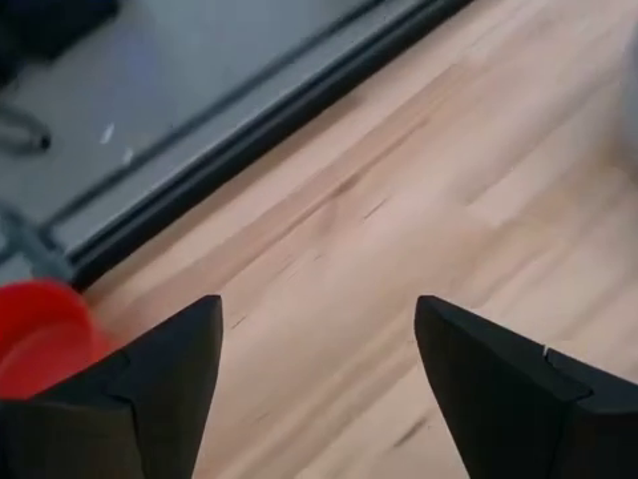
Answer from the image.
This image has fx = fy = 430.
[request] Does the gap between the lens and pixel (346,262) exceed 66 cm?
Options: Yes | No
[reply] No
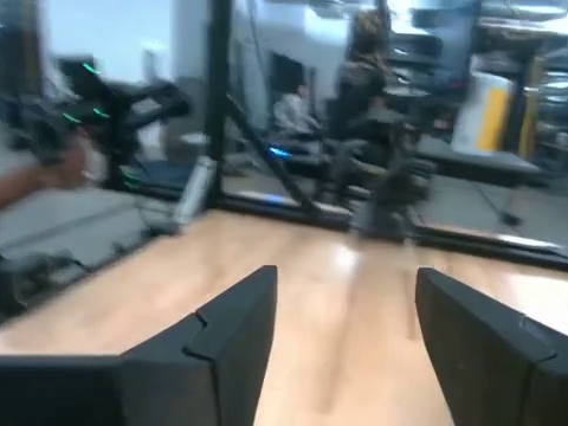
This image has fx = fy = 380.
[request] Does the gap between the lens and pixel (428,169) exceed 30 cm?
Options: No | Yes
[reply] Yes
